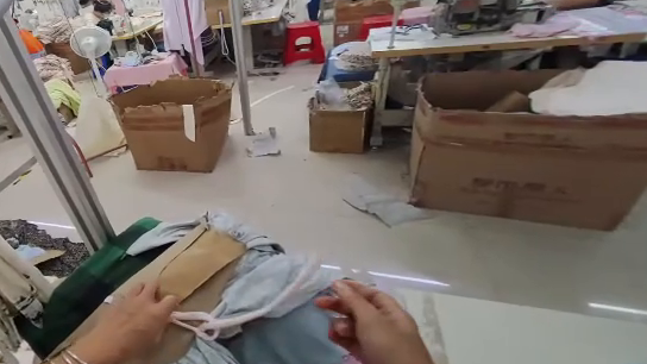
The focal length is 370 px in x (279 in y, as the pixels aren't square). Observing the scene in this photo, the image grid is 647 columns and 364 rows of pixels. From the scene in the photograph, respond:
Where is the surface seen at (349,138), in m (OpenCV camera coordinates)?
(0.139, -0.315, 2.367)

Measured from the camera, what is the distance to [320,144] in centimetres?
235.5

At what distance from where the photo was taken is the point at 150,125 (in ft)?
6.11

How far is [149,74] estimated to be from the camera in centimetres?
278.2

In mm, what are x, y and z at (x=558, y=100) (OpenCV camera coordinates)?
(841, -456, 2083)

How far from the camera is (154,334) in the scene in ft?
1.52

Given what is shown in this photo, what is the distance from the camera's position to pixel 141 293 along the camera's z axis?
0.49 m

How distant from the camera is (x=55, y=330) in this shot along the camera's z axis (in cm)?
56.5

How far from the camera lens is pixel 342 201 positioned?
7.148ft

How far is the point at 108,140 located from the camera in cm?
228.0

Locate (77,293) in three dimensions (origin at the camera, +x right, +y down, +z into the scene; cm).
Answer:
(-41.0, 28.8, 62.8)

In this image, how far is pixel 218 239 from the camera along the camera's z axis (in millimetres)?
652
